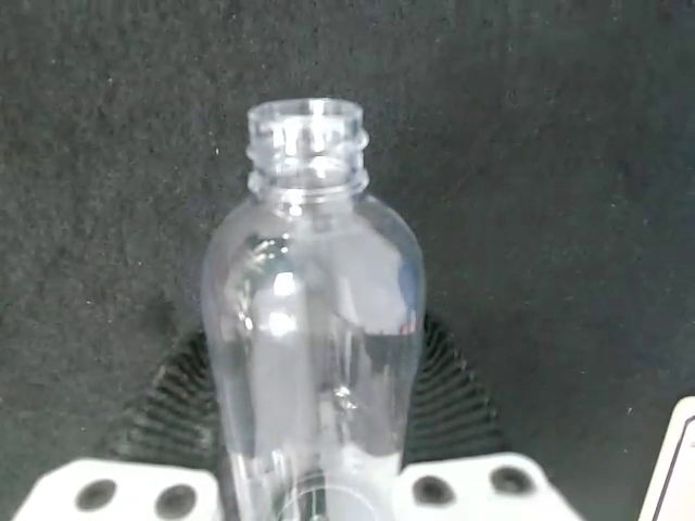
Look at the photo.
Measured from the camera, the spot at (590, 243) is 18.8cm away.
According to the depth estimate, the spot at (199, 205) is 17.4cm from the camera.
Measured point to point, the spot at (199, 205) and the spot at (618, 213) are 15.5cm apart.
